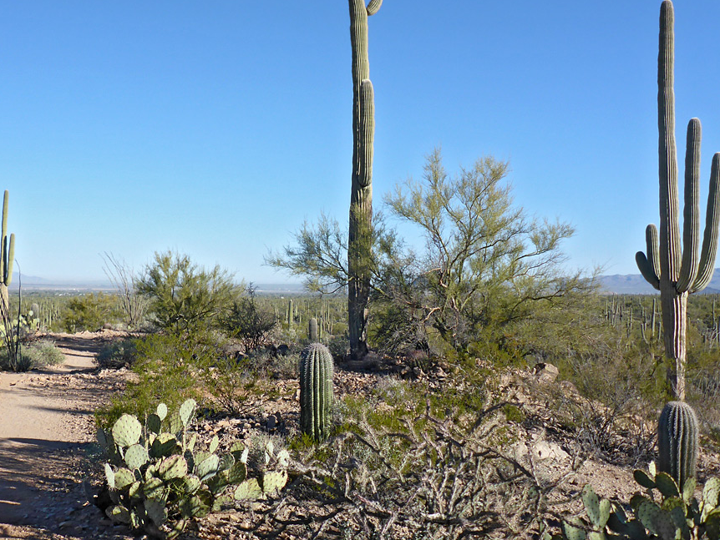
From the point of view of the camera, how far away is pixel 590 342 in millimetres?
11672

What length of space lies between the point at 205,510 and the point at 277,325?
40.1ft

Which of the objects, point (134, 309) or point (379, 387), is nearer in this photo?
point (379, 387)

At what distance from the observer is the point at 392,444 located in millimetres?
5067

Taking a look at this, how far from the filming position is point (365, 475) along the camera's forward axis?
4.08 metres

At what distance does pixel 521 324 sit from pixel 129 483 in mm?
9010

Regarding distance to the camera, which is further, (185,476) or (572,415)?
(572,415)

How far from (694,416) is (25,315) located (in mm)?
20326

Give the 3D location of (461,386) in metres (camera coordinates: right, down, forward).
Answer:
(1.50, 1.72, 8.67)

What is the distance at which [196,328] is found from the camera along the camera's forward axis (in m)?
13.7

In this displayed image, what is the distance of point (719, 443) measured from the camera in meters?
7.26

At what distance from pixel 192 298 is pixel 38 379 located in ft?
14.7

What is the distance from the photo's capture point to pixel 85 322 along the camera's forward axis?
80.2 feet

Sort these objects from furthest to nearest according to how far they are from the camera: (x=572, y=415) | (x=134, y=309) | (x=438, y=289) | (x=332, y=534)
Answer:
(x=134, y=309), (x=438, y=289), (x=572, y=415), (x=332, y=534)

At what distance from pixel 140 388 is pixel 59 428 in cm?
200

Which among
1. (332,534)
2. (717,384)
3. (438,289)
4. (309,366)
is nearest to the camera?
(332,534)

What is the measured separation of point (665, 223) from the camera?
11029mm

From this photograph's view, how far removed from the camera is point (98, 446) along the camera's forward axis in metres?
6.53

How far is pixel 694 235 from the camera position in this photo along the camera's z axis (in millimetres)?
10609

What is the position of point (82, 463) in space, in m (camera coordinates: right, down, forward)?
(-3.11, 2.17, 6.61)

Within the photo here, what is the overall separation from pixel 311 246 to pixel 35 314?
1371 centimetres

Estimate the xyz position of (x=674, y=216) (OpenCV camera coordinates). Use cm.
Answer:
(589, -100, 1098)

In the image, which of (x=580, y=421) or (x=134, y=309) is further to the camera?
(x=134, y=309)
